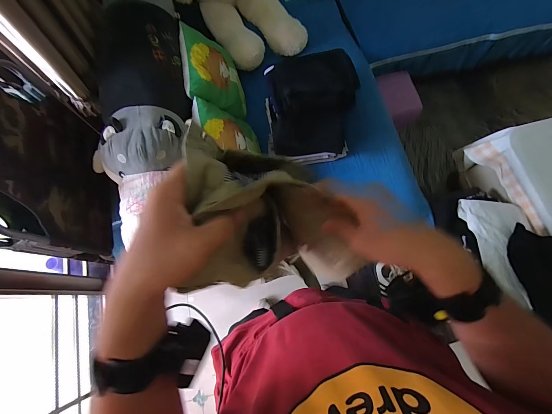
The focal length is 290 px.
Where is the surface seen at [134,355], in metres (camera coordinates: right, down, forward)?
(-0.126, 0.131, 0.255)

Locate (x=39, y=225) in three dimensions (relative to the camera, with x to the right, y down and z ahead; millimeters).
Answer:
(-757, 60, 919)

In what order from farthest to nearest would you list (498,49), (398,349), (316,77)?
(498,49) > (316,77) > (398,349)

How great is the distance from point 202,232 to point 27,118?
42.20 inches

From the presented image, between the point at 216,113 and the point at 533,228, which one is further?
the point at 533,228

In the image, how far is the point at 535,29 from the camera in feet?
4.87

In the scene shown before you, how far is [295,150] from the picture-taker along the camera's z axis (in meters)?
1.12

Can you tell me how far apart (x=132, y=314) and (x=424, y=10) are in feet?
5.92

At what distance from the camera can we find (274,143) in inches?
44.99

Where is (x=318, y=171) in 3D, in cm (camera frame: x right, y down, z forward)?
(16.7, -14.0, 113.8)

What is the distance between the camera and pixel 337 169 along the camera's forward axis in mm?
1157

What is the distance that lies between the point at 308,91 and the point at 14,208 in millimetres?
970

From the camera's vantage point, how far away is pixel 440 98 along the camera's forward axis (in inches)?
64.64

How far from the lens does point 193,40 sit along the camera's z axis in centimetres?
110.1

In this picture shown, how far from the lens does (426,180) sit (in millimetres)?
1635

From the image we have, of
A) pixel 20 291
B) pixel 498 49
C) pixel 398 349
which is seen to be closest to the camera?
pixel 398 349

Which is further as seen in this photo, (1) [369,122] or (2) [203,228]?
(1) [369,122]

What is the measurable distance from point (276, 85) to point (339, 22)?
2.147 feet

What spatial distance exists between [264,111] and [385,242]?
107.3 centimetres

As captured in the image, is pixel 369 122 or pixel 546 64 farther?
pixel 546 64

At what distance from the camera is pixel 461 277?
0.28 meters

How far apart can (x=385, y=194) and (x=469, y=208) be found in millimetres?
331

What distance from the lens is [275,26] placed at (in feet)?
4.18
